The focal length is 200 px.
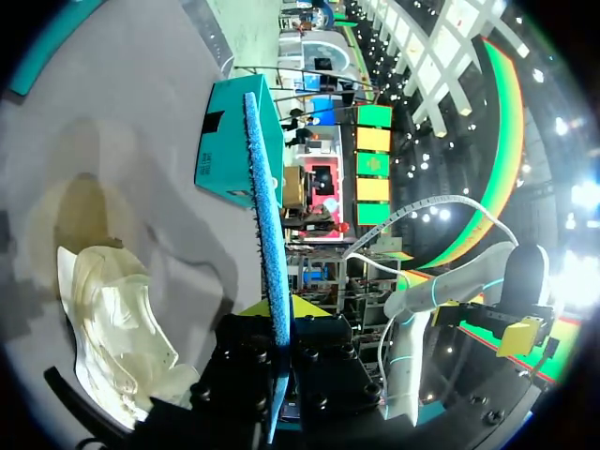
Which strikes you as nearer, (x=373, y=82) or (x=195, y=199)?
(x=195, y=199)

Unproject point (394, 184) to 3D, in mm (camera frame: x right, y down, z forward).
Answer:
(3875, -1548, 6838)

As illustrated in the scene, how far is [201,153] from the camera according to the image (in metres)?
0.39

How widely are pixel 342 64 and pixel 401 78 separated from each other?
117.70 inches

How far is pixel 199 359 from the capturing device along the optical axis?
0.35 meters

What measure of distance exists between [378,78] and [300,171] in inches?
260.26

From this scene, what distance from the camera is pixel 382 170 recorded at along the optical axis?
6.77 meters

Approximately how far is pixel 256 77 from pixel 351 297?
8.108 ft

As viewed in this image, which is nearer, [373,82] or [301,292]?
[301,292]

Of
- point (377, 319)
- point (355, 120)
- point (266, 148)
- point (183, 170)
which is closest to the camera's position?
point (183, 170)

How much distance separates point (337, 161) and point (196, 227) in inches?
267.55

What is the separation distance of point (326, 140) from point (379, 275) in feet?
18.61

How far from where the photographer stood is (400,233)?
654.2 centimetres

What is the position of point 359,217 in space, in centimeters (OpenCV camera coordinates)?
(237.8, -23.3, 688.7)

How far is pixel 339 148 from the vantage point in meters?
6.62

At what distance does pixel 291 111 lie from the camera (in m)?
4.81

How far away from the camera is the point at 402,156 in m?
6.43

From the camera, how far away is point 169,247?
1.024 ft

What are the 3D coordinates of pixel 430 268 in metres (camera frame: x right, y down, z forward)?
(4.178, 1.344, 4.883)

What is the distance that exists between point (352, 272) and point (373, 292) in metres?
0.49

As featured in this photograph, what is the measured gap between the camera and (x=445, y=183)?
449.8 cm

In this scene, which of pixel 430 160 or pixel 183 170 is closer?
pixel 183 170

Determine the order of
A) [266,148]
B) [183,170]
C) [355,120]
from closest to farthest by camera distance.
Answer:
[183,170] → [266,148] → [355,120]
